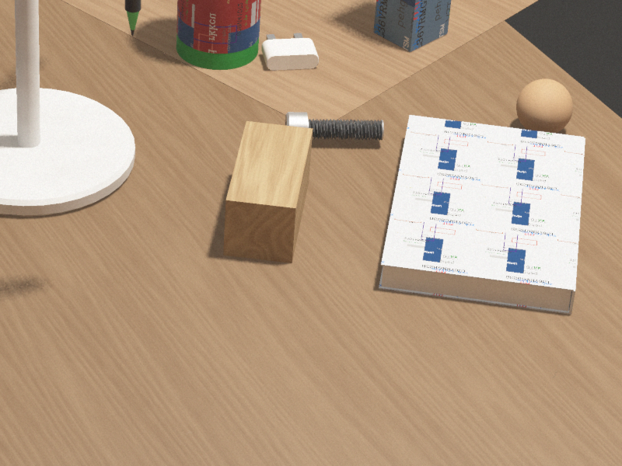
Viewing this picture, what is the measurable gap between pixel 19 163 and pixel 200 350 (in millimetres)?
232

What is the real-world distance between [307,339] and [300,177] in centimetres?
12.9

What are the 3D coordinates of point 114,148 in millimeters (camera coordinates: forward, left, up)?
(1572, 142, 61)

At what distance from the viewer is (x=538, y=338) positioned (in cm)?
144.4

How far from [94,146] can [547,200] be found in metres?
0.33

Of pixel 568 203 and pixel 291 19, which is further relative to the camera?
pixel 291 19

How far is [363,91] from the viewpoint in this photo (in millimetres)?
1683

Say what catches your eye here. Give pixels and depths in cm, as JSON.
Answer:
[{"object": "block", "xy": [267, 192], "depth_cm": 148.2}, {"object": "bolt", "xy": [337, 127], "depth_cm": 160.9}]

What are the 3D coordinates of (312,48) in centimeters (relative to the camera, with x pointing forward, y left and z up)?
(170.3, -0.1, 14.5)

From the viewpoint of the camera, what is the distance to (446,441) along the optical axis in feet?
4.44

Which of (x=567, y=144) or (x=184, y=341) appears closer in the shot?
(x=184, y=341)

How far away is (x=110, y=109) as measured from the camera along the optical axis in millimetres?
1616

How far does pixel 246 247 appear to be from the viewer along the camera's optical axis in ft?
4.89

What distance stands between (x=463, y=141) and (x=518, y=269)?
0.517 feet

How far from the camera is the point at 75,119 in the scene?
1.60 meters

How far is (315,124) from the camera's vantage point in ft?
5.27

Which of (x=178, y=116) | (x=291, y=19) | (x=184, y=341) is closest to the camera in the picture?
(x=184, y=341)

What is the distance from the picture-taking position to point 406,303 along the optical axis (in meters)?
1.47
